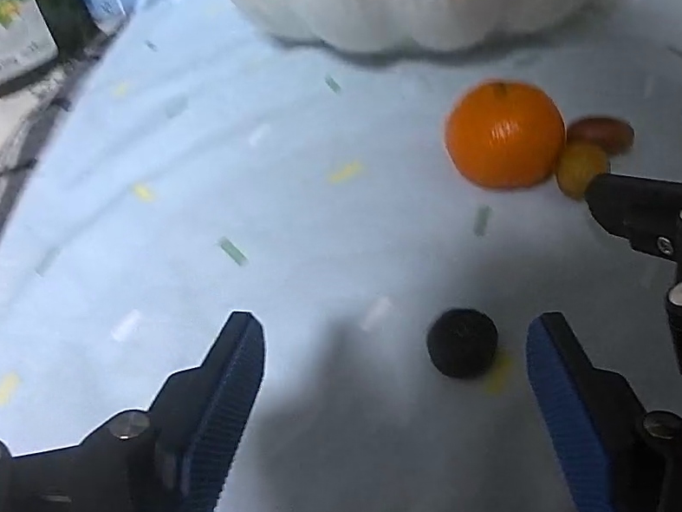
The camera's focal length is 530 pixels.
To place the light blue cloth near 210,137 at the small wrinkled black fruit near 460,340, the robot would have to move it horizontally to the right in the image.
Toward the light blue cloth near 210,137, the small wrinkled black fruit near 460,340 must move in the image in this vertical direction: up.
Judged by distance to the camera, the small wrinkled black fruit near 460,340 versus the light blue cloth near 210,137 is closer.
